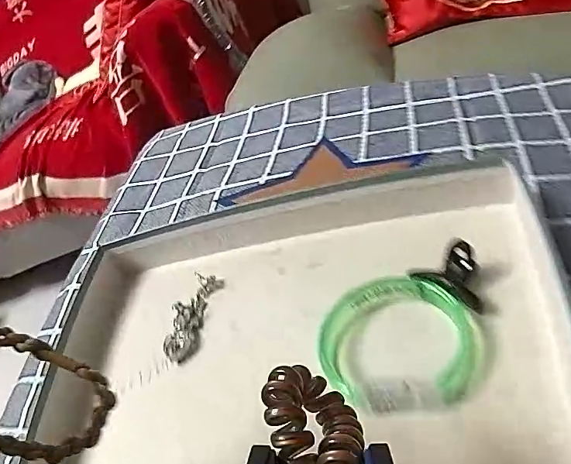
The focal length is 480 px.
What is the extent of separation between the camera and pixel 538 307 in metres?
0.216

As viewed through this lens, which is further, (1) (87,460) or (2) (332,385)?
(1) (87,460)

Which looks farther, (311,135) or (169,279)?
(311,135)

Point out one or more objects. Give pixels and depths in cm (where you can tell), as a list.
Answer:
- silver chain (194,321)
- dark clip (460,266): 23.3 cm
- tray (561,432): 16.8 cm
- green bangle (397,346)

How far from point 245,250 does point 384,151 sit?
0.131 m

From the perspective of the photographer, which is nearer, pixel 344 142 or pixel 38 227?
pixel 344 142

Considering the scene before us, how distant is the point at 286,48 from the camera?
771 mm

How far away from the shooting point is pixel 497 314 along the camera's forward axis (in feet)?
0.733

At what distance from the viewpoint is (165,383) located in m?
0.265

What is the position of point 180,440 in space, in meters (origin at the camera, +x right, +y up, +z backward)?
(-0.058, -0.109, -0.233)

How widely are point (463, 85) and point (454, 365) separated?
0.288 meters

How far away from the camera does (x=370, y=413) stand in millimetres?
208

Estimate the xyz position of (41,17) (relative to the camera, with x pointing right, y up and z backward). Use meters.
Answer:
(-0.830, 0.788, -1.380)

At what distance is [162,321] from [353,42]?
621 millimetres

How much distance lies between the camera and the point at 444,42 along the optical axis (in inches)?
27.94

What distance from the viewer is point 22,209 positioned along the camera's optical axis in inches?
43.02

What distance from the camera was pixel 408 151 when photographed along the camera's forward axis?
350 mm

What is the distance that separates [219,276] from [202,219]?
0.131ft
